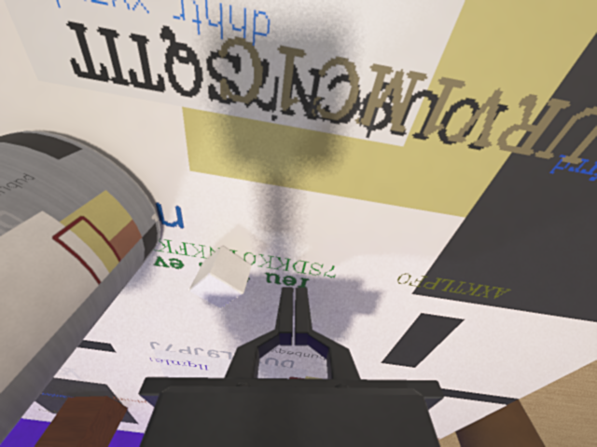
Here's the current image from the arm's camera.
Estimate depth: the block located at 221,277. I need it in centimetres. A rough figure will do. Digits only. 12
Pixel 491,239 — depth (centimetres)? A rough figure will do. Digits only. 12
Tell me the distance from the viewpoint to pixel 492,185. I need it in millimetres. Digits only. 102
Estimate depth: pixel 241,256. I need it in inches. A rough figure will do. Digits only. 5
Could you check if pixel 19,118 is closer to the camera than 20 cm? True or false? True
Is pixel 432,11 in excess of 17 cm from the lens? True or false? False
